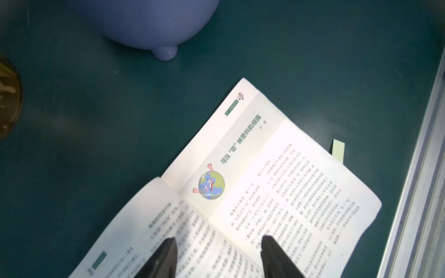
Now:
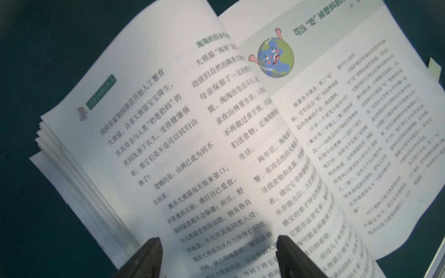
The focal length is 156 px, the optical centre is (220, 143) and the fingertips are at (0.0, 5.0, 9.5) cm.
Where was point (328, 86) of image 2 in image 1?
[252, 192]
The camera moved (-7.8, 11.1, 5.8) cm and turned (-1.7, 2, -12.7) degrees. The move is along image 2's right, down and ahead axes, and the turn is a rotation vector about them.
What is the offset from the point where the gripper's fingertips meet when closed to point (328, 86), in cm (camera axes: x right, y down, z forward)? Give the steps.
Same point in image 1: (252, 192)
Lens distortion: small
With the camera's turn undone = (252, 192) rotated by (1.7, -2, 12.7) degrees = (235, 192)
Shift in y = 192 - 86 = 106 px
Pixels from centre = 192 - 143 = 49 px
Depth = (focal length * move down - pixels from centre * move ahead) / shift = (156 * 11.1 - 49 * 5.8) / 106 = (1731.6 - 284.2) / 106 = 1447.4 / 106 = 13.7 cm
Right of the camera: about 9.5 cm
Down from the camera: about -4.7 cm
From the fingertips = (right, down, depth) - fingertips = (9.5, -4.7, 13.7) - (0.0, 5.0, 9.5) = (9.5, -9.7, 4.2) cm
Between the fingers? no
